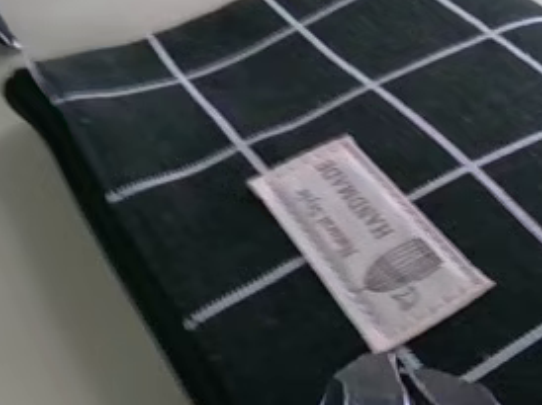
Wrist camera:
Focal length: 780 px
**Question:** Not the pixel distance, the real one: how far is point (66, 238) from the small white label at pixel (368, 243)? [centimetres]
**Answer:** 8.6 cm

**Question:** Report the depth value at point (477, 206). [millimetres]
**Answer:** 142 mm

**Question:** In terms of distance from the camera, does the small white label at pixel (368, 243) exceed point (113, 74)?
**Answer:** no

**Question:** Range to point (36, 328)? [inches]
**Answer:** 6.9 in

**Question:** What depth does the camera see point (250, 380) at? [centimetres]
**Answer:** 12.4 cm

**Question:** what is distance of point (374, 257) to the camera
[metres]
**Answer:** 0.138 m

